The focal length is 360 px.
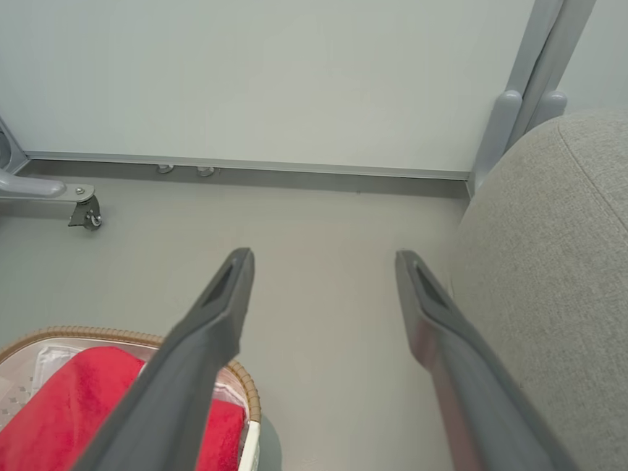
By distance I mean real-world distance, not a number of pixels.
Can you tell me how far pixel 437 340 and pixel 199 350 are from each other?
0.05 meters

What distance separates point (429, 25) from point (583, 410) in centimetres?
49.7

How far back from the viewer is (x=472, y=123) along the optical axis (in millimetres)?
596

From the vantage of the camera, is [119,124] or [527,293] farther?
[119,124]

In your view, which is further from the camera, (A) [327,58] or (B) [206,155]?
(B) [206,155]

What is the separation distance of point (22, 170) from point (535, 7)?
3.283 feet

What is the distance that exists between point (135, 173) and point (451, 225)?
695 mm

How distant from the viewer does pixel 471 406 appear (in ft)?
0.21

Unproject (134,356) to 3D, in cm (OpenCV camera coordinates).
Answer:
(-17.7, 12.0, 34.8)

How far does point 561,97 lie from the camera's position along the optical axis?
1.786ft

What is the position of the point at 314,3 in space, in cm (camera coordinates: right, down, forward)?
(0.1, -32.7, 49.0)

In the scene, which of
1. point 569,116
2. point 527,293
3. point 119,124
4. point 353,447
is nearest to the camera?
point 527,293

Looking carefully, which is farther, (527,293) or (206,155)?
(206,155)

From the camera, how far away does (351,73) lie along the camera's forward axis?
557 millimetres

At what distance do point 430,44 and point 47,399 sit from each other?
63.1cm

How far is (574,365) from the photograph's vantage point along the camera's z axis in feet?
0.70

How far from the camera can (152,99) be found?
624 millimetres

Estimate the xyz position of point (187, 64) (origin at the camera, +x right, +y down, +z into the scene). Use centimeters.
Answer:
(-20.8, -28.1, 57.1)

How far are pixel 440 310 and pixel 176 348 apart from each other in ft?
0.20

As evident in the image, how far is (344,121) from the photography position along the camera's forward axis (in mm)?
617

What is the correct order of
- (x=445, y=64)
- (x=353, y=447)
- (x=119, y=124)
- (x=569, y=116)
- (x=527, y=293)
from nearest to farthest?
(x=527, y=293) → (x=569, y=116) → (x=353, y=447) → (x=445, y=64) → (x=119, y=124)

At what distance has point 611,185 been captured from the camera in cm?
24.5

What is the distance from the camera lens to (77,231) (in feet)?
2.24
